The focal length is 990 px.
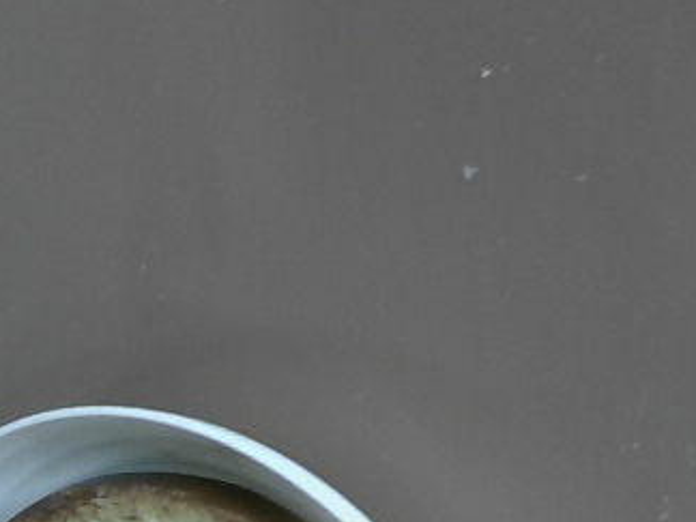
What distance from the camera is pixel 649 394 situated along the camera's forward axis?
0.696 ft

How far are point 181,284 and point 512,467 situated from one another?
0.096 meters

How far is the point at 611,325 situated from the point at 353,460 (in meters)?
0.071

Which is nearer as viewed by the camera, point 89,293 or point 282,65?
point 282,65

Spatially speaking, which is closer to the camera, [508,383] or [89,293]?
[508,383]

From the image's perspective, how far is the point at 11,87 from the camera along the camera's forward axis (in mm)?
281

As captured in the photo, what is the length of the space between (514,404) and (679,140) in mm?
68

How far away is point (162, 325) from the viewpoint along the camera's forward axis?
264 millimetres

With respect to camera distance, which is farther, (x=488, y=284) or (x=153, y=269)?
(x=153, y=269)

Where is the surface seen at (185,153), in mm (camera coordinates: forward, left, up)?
(257, 42, 28)

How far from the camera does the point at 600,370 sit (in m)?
0.216

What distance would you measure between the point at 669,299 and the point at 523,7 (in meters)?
0.070

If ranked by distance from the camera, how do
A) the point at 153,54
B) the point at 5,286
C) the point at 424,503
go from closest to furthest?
the point at 424,503 < the point at 153,54 < the point at 5,286

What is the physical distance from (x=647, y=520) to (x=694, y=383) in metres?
0.032

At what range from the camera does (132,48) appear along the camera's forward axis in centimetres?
26.1

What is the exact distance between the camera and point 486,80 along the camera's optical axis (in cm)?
22.1

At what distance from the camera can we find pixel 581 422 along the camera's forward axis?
0.719 ft

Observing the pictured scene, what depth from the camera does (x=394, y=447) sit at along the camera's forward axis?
0.238 meters

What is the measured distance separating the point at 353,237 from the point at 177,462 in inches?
2.83

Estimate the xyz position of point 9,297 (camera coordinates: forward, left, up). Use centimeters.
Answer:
(28.7, 9.8, -1.0)

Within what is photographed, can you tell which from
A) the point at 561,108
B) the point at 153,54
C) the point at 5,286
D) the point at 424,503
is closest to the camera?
the point at 561,108

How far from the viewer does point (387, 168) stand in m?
0.233

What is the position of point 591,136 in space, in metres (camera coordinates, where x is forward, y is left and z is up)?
(0.212, -0.052, 0.027)
